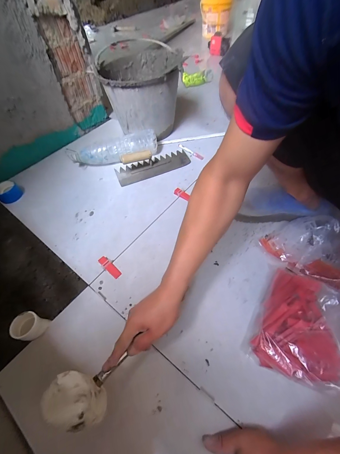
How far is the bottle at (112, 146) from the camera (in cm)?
82.2
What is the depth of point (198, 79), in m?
0.66
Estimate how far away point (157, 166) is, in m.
0.75
